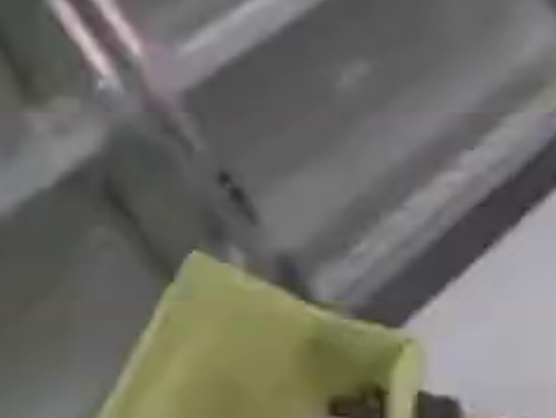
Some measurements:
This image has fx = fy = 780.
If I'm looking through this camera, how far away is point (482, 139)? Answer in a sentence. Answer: Its depth is about 1.27 m.
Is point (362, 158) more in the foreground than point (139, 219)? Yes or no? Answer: no
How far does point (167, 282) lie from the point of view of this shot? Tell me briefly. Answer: Depth: 1.32 m.
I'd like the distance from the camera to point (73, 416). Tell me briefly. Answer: About 1.27 m from the camera.
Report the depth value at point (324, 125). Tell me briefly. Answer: Somewhere near 1.43 m.
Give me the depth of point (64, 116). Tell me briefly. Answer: 1.07 m or so.
